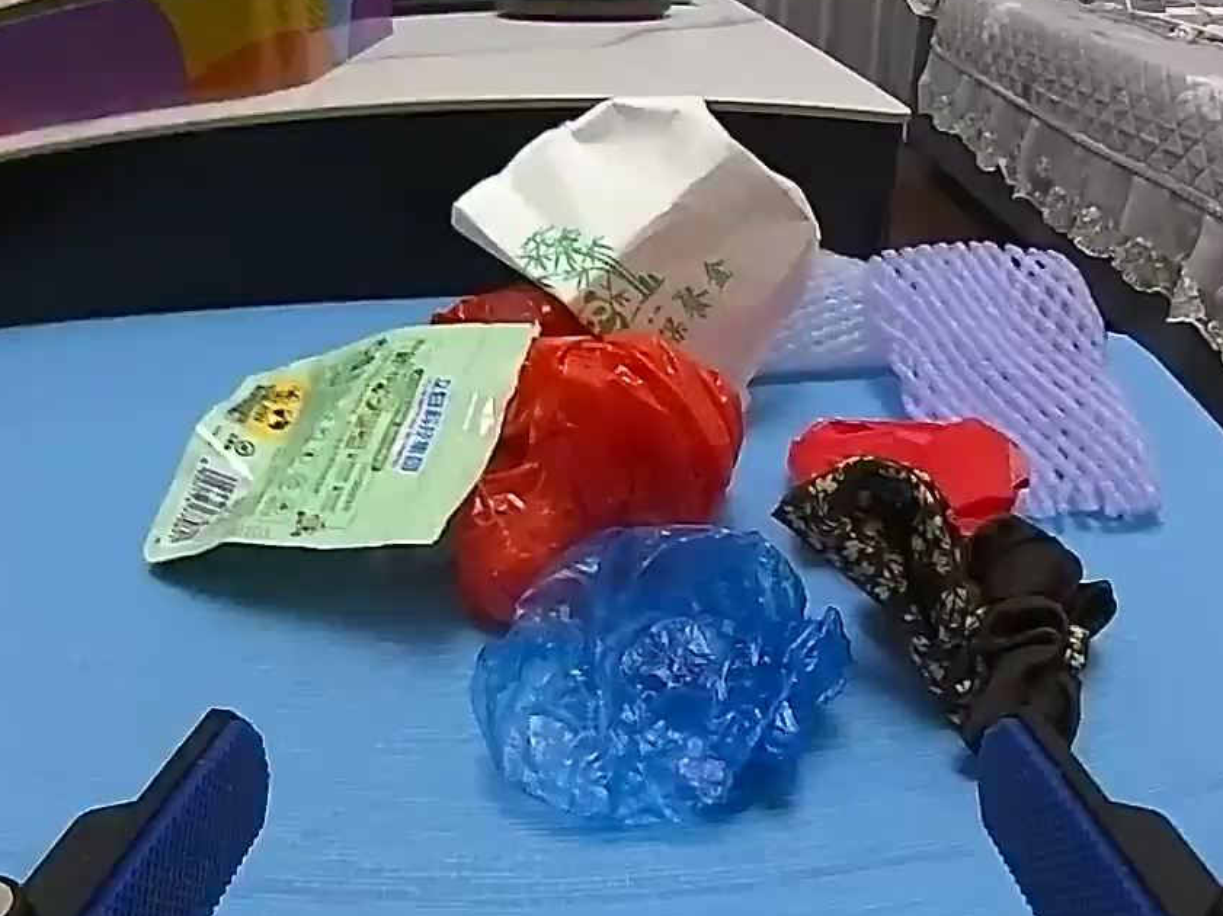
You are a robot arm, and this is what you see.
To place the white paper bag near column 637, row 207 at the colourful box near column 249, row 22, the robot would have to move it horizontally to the left in the image.
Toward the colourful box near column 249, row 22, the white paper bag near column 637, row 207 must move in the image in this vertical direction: up.
